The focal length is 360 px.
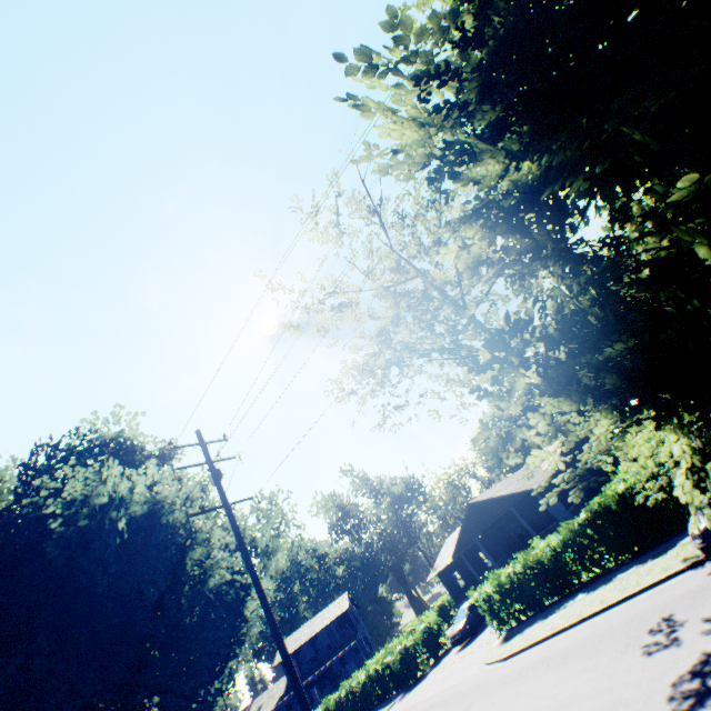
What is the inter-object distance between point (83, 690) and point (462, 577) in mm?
32627

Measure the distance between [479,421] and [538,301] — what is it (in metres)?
0.99

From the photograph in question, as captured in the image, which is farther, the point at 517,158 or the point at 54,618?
the point at 54,618

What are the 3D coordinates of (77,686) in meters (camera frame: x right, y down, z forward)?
(-12.86, 15.27, 16.42)

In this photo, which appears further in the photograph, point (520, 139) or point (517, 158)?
point (520, 139)

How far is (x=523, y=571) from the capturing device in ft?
59.9

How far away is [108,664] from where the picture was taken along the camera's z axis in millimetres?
17109

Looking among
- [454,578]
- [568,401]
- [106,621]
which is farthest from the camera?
[454,578]

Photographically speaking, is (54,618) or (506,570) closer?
(54,618)

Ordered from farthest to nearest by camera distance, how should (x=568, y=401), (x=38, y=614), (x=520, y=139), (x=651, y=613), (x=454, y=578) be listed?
(x=454, y=578) → (x=38, y=614) → (x=651, y=613) → (x=520, y=139) → (x=568, y=401)

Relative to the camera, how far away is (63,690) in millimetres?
15656

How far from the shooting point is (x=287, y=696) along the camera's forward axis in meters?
40.2

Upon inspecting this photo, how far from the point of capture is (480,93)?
2070 mm

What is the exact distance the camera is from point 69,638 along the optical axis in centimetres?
1547

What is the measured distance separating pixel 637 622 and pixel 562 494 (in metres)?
21.9

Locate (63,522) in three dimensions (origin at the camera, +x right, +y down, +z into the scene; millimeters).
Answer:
(-14279, 8186, 17406)

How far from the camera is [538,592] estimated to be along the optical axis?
58.2 feet

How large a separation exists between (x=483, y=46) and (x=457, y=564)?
1751 inches

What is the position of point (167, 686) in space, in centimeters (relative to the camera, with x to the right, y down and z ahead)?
(-1163, 2041, 2195)

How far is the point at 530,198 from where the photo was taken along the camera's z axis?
285 cm

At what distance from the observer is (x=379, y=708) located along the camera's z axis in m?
25.4

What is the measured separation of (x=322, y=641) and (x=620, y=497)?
47.3 meters

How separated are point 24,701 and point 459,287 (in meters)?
26.3
